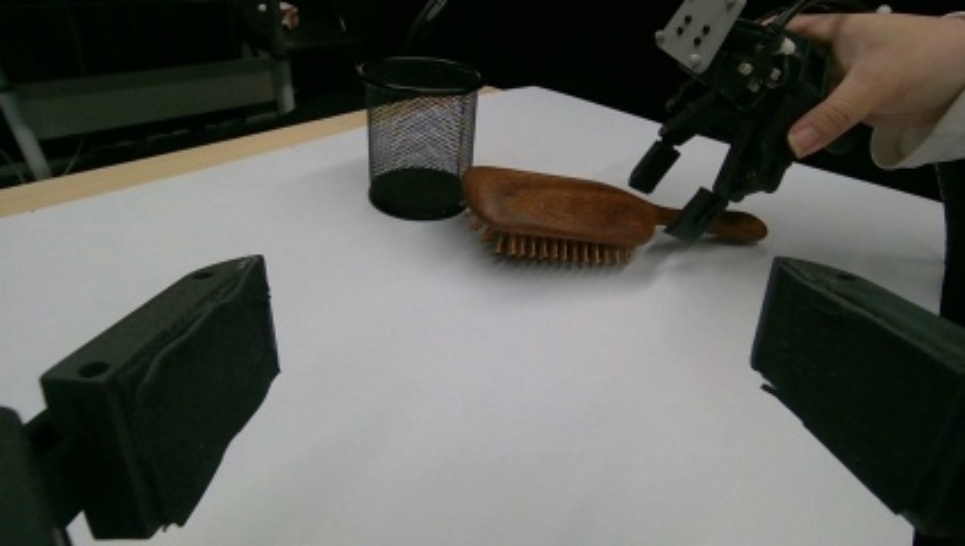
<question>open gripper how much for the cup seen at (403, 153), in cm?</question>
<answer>About 7.5 cm, judging by the image.</answer>
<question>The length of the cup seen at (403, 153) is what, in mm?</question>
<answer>Around 129 mm, longest side.</answer>
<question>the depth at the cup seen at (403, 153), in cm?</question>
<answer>The depth is 34.7 cm.</answer>
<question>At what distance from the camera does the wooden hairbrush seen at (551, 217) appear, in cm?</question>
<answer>Maybe 31.1 cm.</answer>
